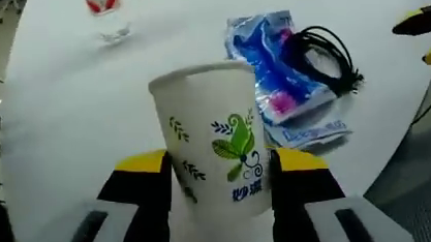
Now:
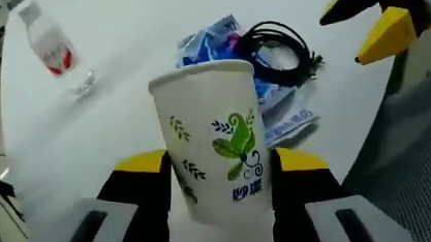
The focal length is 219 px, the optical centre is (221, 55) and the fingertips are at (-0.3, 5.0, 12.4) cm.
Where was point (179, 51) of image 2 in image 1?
[229, 28]
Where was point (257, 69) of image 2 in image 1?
[304, 68]
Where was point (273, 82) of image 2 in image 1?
[323, 82]
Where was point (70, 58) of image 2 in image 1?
[115, 0]
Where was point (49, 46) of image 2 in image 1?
out of view
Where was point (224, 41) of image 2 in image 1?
[277, 33]
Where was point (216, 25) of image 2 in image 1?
[272, 15]
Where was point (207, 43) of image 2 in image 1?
[263, 28]
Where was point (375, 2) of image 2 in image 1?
out of view
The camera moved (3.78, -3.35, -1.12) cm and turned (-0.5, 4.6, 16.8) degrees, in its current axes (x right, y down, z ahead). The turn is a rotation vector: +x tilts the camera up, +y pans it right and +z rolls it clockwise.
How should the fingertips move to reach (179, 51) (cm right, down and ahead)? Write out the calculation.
Same point in image 1: (229, 28)
Lens distortion: small
Without the rotation = (229, 28) rotated by (0.5, -4.6, -16.8) degrees = (203, 27)
Disparity in x = 203 − 179 = 24 px
Pixels from centre = 203 − 221 = -18 px
Depth = (focal length × move right − pixels from centre × move ahead) / disparity = (219 × 3.78 − (-18) × (-1.12)) / 24 = (827.82 − 20.16) / 24 = 807.66 / 24 = 33.7 cm
Right of the camera = (x − centre x) × depth / focal length = (179 − 221) × 33.7 / 219 = -6.5 cm
Down from the camera = (y − centre y) × depth / focal length = (51 − 55) × 33.7 / 219 = -0.6 cm
From the fingertips = (right, down, depth) − fingertips = (-6.5, -0.6, 33.7) − (-0.3, 5.0, 12.4) = (-6.2, -5.6, 21.3) cm
If I closed now, would that point be between the fingertips? no
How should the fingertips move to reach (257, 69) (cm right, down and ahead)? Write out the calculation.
Same point in image 1: (304, 68)
Lens distortion: too large to triangulate
Depth by eye ≈ 28.1 cm
Right of the camera = (x − centre x) × depth / focal length = (257 − 221) × 28.1 / 219 = 4.6 cm
Down from the camera = (y − centre y) × depth / focal length = (69 − 55) × 28.1 / 219 = 1.8 cm
From the fingertips = (right, down, depth) − fingertips = (4.6, 1.8, 28.1) − (-0.3, 5.0, 12.4) = (4.9, -3.2, 15.7) cm
If I closed now, would that point be between the fingertips? no
